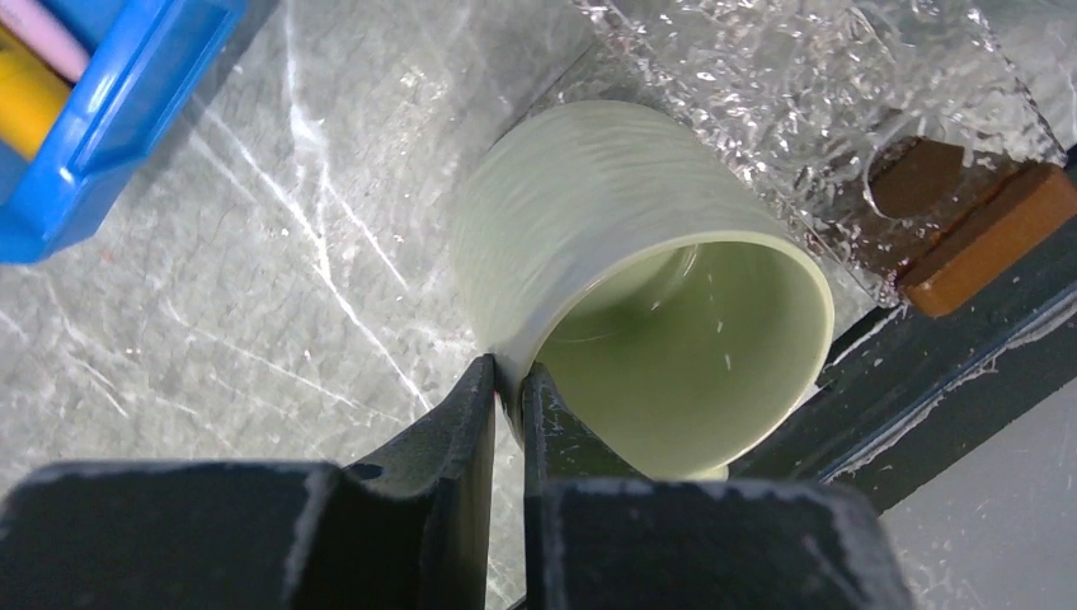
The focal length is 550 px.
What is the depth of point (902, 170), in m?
0.184
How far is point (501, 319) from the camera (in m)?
0.139
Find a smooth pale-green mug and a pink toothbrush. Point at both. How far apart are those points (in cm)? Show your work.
Smooth pale-green mug: at (638, 280), depth ≈ 20.9 cm
Pink toothbrush: at (61, 57), depth ≈ 19.6 cm
Gap across the image ≈ 22.5 cm
Depth gap = 20.9 - 19.6 = 1.3 cm
Total distance = √(gap across the image² + depth gap²) = √(22.5² + 1.3²) = 22.5 cm
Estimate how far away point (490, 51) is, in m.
0.219
